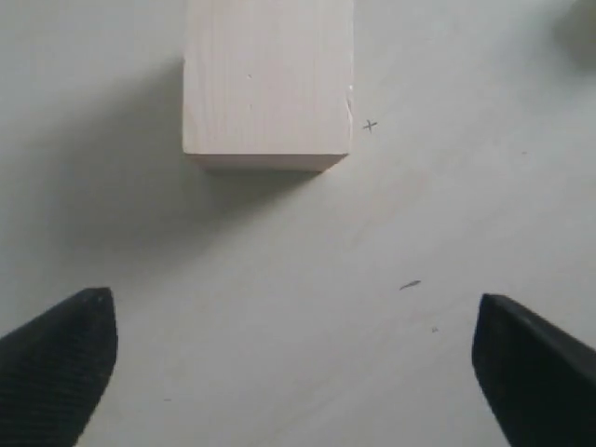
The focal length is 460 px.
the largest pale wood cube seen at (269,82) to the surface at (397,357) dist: 19.0 cm
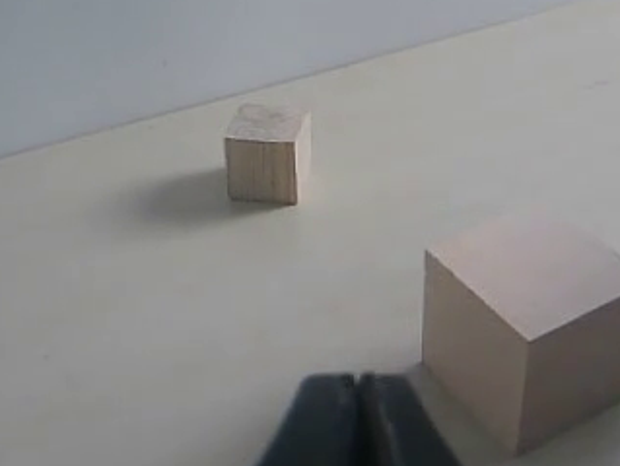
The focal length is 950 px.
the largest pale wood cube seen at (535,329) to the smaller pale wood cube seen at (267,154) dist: 26.2 cm
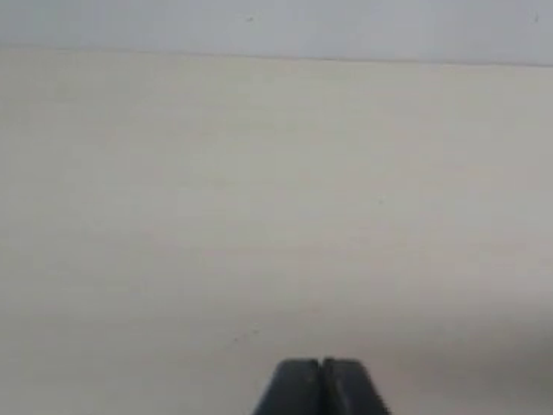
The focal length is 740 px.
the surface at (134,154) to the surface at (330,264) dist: 17.7 cm
